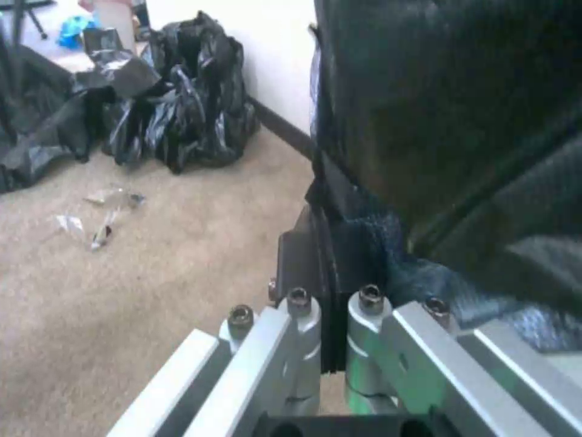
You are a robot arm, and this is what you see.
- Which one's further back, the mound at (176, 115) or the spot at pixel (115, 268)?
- the mound at (176, 115)
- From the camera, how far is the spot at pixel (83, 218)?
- ~66.4 centimetres
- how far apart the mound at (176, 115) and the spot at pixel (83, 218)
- ~29.4 centimetres
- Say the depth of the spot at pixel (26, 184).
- ~73.6 centimetres
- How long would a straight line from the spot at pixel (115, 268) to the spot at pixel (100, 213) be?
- ~16.3 centimetres
